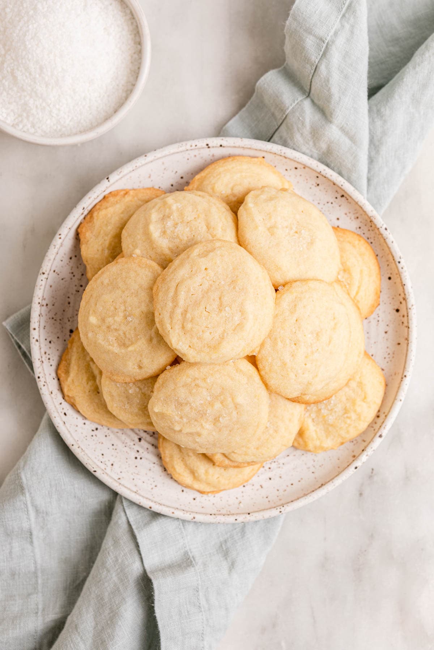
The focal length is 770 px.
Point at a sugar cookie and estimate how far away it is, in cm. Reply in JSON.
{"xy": [123, 321], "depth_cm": 40.4}
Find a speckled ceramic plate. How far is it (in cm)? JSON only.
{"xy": [140, 447], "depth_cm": 47.5}
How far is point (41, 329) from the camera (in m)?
0.458
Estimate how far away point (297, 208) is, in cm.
42.0
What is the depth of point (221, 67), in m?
0.515
